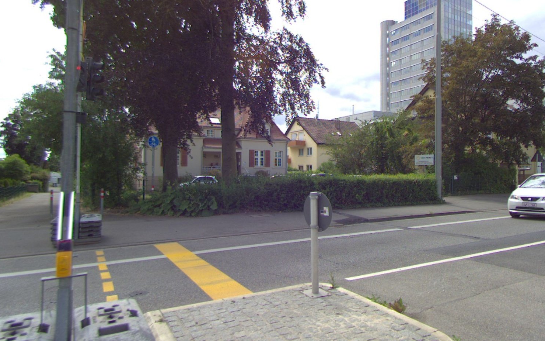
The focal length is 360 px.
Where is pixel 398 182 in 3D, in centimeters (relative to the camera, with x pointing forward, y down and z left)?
(1519, 49, -536)

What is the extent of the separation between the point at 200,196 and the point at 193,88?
4248 mm

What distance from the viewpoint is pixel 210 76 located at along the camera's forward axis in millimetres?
13405

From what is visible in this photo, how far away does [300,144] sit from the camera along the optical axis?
201 ft

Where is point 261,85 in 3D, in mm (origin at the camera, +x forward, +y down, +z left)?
(16991, -3855, 519)

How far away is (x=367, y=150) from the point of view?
1339 inches

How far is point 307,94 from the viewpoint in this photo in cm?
1859

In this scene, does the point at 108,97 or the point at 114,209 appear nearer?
the point at 108,97

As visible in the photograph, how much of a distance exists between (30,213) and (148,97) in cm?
576

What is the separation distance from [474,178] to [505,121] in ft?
13.2

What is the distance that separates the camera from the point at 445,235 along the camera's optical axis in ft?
26.6

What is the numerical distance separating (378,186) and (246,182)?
560 cm

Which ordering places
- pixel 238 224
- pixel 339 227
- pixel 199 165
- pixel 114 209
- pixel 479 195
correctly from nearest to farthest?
pixel 339 227 → pixel 238 224 → pixel 114 209 → pixel 479 195 → pixel 199 165

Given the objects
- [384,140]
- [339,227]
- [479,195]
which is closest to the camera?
[339,227]

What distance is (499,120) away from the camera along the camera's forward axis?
19771mm

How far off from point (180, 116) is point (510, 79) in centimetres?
1787

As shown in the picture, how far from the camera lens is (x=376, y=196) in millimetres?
14639

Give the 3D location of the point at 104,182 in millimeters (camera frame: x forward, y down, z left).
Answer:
(14694, 434, 6620)

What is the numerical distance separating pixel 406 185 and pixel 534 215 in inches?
191

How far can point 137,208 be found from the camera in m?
13.7

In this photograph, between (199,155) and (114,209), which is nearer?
(114,209)

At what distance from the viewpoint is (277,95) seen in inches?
731

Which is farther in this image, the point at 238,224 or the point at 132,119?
the point at 132,119
